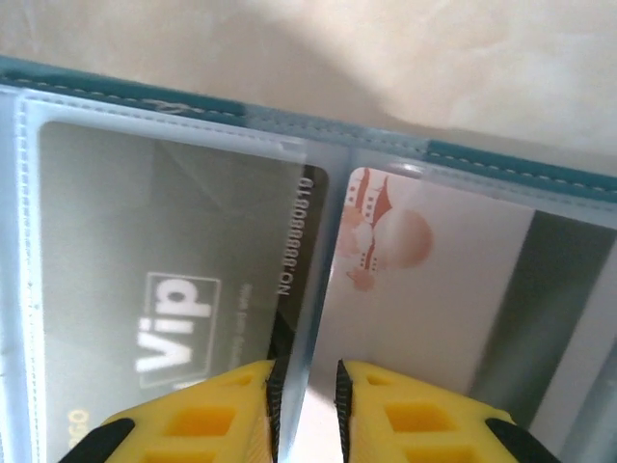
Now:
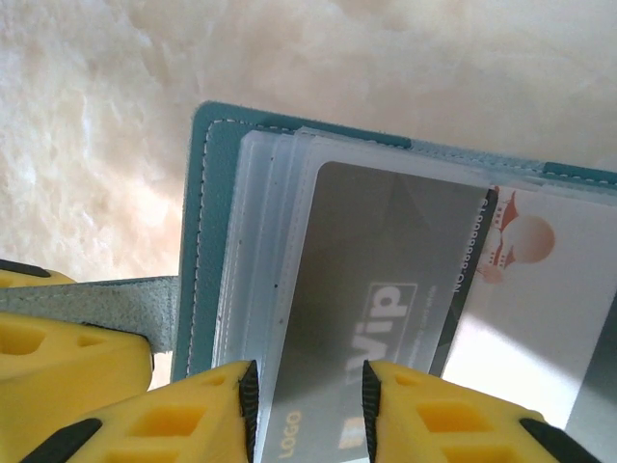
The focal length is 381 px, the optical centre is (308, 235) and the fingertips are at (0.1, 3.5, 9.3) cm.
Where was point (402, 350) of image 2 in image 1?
[215, 357]
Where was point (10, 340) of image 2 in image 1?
out of view
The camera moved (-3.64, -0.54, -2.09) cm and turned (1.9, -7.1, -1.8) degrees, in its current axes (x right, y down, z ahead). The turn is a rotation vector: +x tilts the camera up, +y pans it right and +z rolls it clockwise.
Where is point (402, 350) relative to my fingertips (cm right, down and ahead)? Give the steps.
Match in image 1: (215, 357)
Lens distortion: small
Without the rotation = (215, 357) rotated by (-1.9, 7.1, 1.8) degrees = (259, 366)
Parallax in x = 259 - 402 = -143 px
Pixels from centre = 259 - 308 = -49 px
Depth = (focal length × move right - pixels from centre × move ahead) / parallax = (381 × (-3.64) - (-49) × (-2.09)) / (-143) = (-1386.84 - 102.41) / (-143) = -1489.25 / (-143) = 10.4 cm
Right of the camera = (x - centre x) × depth / focal length = (402 - 308) × 10.4 / 381 = 2.6 cm
Down from the camera = (y - centre y) × depth / focal length = (350 - 235) × 10.4 / 381 = 3.1 cm
Offset = (right, down, depth) - fingertips = (2.6, 3.1, 10.4) - (0.1, 3.5, 9.3) = (2.5, -0.4, 1.1) cm
If I closed now, would that point be between the fingertips? maybe
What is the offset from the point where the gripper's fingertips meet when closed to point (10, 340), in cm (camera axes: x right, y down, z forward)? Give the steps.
Match in image 1: out of view, so can't triangulate
Depth ≈ 8.3 cm
Right of the camera = (x - centre x) × depth / focal length = (10 - 308) × 8.3 / 381 = -6.5 cm
Down from the camera = (y - centre y) × depth / focal length = (340 - 235) × 8.3 / 381 = 2.3 cm
Offset = (right, down, depth) - fingertips = (-6.5, 2.3, 8.3) - (0.1, 3.5, 9.3) = (-6.6, -1.2, -1.0) cm
If I closed now, would that point be between the fingertips? no
